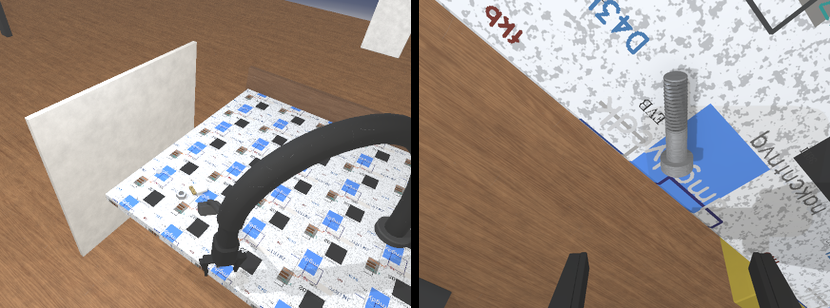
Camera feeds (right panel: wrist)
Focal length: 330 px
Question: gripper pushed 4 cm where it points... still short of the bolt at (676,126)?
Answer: no

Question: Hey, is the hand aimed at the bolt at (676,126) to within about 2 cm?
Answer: no

